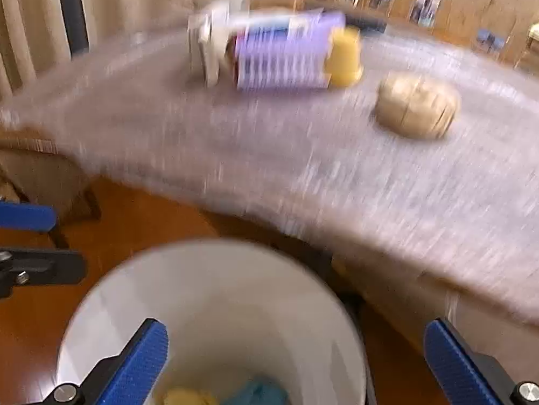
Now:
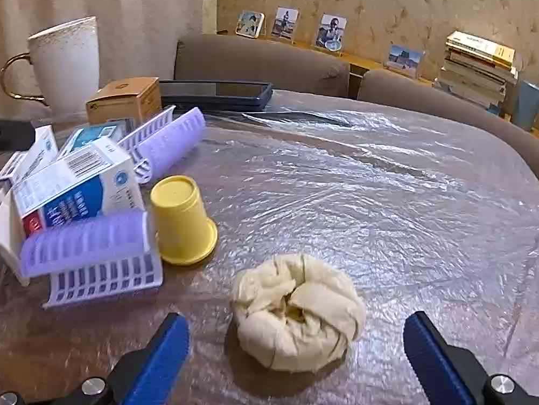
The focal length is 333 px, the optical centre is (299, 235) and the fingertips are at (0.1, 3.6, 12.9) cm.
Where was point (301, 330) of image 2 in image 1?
[422, 101]
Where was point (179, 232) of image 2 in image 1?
[343, 58]
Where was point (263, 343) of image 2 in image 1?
[400, 104]
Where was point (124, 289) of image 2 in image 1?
[301, 84]
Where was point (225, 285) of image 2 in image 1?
[369, 93]
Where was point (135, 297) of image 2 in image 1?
[308, 91]
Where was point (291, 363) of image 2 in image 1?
[415, 118]
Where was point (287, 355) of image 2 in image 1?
[414, 112]
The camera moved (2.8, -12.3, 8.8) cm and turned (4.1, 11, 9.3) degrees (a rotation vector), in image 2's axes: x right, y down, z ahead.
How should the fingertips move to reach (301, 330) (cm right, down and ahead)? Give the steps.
In image 1: (422, 101)
Lens distortion: too large to triangulate
Depth by eye ~ 13.3 cm
Right of the camera = (x - centre x) * depth / focal length = (301 - 299) * 13.3 / 333 = 0.1 cm
Down from the camera = (y - centre y) * depth / focal length = (330 - 235) * 13.3 / 333 = 3.8 cm
From the fingertips = (right, down, depth) - fingertips = (0.1, 3.8, 13.3) - (0.1, 3.6, 12.9) = (0.0, 0.2, 0.4) cm
Between the fingers? yes
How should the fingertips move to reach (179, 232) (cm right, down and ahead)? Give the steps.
In image 1: (343, 58)
Lens distortion: too large to triangulate
Depth by eye ~ 16.2 cm
Right of the camera ~ -6.1 cm
Down from the camera ~ -0.2 cm
From the fingertips = (right, down, depth) - fingertips = (-6.1, -0.2, 16.2) - (0.1, 3.6, 12.9) = (-6.2, -3.8, 3.3) cm
Between the fingers? no
